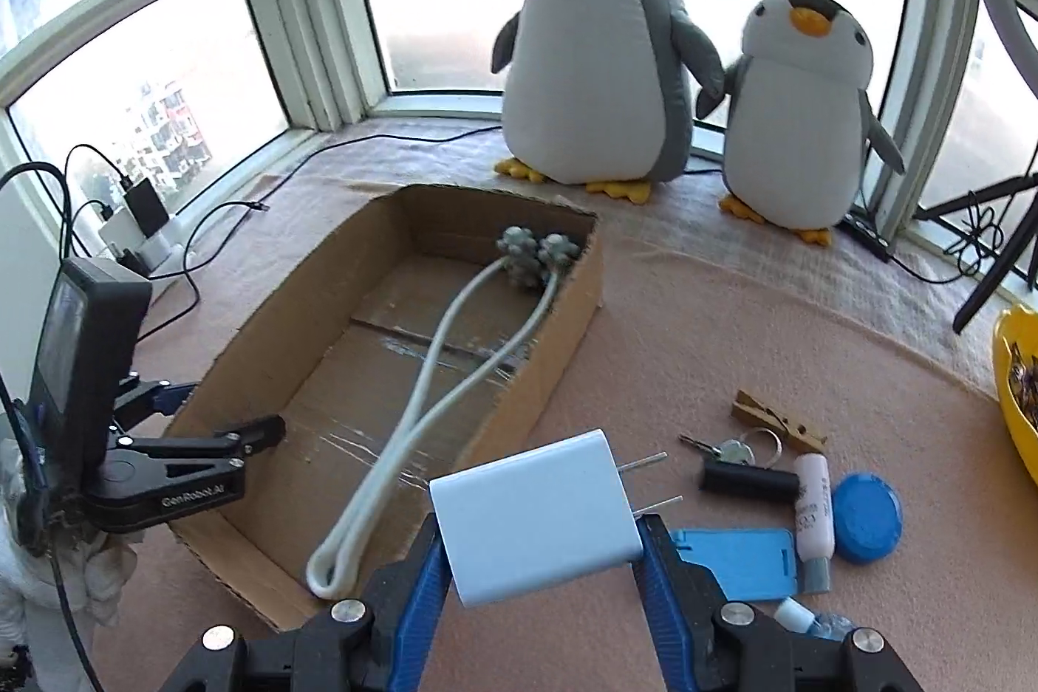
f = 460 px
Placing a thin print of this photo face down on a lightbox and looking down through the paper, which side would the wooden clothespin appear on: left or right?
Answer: left
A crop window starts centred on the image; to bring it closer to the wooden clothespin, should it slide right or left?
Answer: right
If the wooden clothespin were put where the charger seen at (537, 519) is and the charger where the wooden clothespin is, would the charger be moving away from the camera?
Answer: yes
